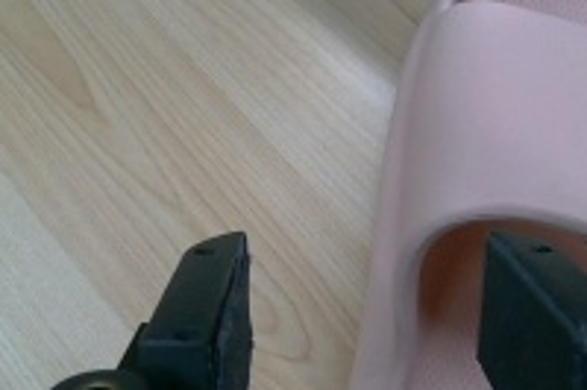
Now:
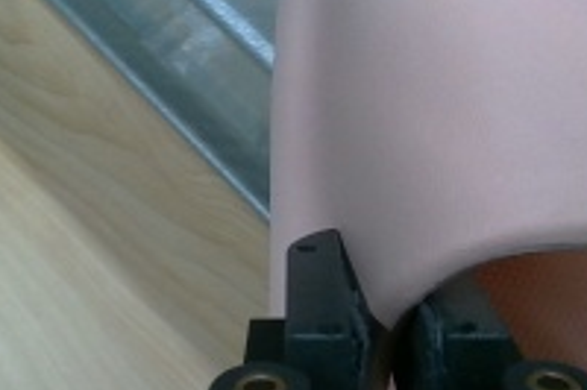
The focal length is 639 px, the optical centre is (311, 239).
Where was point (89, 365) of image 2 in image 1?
out of view
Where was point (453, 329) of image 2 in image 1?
on the gripper
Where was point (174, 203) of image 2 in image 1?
out of view
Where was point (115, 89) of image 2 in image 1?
out of view
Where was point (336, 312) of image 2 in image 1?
on the gripper
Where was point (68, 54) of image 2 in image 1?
out of view
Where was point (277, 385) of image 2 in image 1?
on the gripper
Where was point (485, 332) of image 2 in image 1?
on the gripper
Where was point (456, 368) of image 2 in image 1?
on the gripper
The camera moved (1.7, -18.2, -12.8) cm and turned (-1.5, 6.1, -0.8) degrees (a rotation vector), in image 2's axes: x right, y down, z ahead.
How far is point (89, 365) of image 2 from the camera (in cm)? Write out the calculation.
Match in image 1: out of view, so can't triangulate
Depth by eye ≈ 36.1 cm
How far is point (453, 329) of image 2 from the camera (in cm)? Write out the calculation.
Match in image 1: it moves with the camera, so can't triangulate
Depth by eye ≈ 7.2 cm
